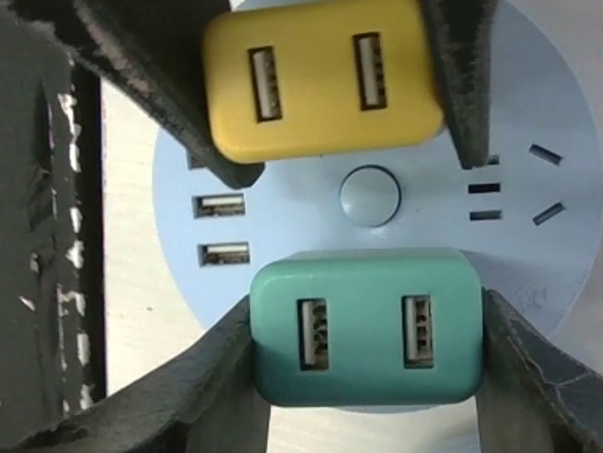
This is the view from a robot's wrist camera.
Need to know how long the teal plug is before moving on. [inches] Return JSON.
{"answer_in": 1.5}
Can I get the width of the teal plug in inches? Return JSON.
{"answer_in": 1.0}
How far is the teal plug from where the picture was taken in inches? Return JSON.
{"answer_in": 4.6}
